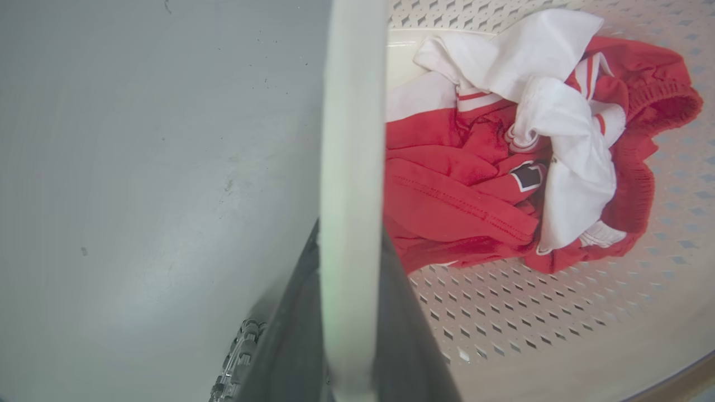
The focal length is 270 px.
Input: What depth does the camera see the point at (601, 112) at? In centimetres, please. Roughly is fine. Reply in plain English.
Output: Looking through the camera, the point at (601, 112) is about 21 centimeters away.
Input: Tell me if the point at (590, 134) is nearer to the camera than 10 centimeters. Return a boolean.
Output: False
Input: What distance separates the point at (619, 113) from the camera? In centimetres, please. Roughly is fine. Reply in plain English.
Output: The range from the camera to the point at (619, 113) is 20 centimeters.
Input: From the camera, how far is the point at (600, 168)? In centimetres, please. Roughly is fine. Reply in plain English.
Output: Measured from the camera, the point at (600, 168) is 20 centimeters away.
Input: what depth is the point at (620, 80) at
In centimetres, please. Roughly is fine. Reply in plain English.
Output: The image puts the point at (620, 80) at a depth of 20 centimeters.
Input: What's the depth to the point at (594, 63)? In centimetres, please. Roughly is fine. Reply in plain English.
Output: Relative to the camera, the point at (594, 63) sits at a depth of 20 centimeters.
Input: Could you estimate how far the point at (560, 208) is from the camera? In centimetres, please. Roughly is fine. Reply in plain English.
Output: The point at (560, 208) appears at a camera distance of 20 centimeters.
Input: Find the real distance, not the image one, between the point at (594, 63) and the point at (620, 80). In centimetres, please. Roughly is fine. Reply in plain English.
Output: Straight-line distance, the point at (594, 63) to the point at (620, 80): 3 centimeters.
